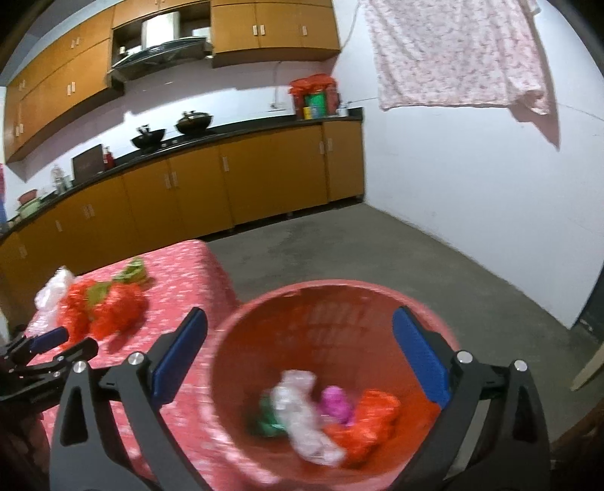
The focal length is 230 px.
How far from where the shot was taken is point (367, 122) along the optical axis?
1.64 metres

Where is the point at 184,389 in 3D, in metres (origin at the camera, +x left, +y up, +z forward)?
(0.120, -0.147, 0.185)

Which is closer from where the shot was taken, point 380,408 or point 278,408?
point 278,408

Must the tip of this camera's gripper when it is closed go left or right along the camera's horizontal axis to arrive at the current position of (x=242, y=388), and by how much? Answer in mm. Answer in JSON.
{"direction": "left", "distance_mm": 72}

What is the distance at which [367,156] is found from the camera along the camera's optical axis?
5.914 ft

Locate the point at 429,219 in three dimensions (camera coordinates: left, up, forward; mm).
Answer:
(-852, 182, 1362)

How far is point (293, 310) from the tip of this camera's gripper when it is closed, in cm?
20.0

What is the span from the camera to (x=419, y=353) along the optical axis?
0.08 metres

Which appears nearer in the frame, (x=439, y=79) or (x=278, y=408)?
(x=278, y=408)

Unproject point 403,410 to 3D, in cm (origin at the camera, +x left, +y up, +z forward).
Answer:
(-14.0, -22.3, 23.4)

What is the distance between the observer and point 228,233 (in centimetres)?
181.1

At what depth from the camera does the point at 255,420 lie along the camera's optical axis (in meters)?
0.23

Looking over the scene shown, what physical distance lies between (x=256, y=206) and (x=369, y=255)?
0.92 metres

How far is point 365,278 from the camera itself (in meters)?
1.13

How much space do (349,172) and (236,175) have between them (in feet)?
3.05

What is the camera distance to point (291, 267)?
130.1 centimetres

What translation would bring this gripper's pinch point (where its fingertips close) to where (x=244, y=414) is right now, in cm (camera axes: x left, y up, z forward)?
(6.7, -16.0, 8.5)

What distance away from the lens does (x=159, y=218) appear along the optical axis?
148.4 cm

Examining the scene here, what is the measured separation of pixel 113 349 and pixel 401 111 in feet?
5.78

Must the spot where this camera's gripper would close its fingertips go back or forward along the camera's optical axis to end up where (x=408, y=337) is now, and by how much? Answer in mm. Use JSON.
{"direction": "back", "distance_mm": 34}

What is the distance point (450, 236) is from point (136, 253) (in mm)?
2252

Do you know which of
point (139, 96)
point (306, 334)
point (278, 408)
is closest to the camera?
point (278, 408)

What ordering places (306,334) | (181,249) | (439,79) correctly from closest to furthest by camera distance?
(306,334)
(181,249)
(439,79)

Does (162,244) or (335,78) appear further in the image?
(335,78)

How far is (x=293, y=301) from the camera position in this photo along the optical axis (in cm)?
31.8

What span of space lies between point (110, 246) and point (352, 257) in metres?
1.81

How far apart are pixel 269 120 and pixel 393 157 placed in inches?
47.51
